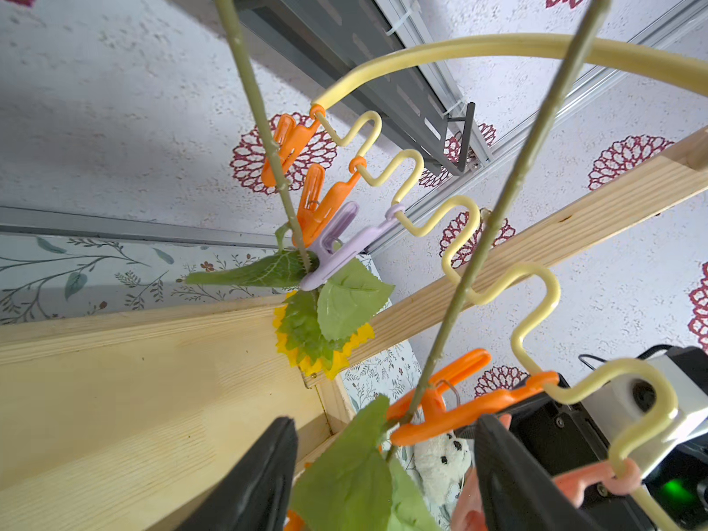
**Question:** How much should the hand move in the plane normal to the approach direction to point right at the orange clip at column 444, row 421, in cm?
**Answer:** right: 2.1 cm; down: 2.1 cm

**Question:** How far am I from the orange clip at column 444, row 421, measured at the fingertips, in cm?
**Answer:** roughly 3.5 cm

